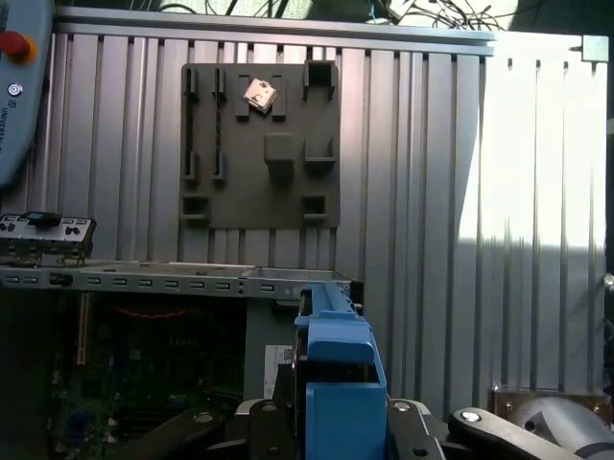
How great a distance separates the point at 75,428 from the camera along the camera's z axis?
1.520 ft

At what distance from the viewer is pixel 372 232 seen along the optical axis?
50.9 centimetres

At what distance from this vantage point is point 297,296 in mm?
328

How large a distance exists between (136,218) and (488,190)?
0.476 metres

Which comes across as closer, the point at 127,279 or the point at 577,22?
the point at 127,279

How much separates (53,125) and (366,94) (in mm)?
421

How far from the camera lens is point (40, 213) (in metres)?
0.362

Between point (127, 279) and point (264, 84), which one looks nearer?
point (127, 279)

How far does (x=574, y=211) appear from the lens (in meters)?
0.525

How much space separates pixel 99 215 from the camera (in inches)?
19.47

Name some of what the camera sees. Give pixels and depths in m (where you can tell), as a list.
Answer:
- disk [335,383]: 0.107 m
- grey fixture plate [260,143]

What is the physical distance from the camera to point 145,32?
0.505m

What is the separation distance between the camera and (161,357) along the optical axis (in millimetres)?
471

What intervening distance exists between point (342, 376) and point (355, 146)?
0.436m

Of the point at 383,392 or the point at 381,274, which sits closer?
the point at 383,392

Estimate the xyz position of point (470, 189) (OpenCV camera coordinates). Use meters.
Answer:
(0.224, -0.063, 0.518)

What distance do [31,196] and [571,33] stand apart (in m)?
1.739

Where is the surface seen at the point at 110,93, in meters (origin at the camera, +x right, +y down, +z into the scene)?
(-0.261, -0.189, 0.500)
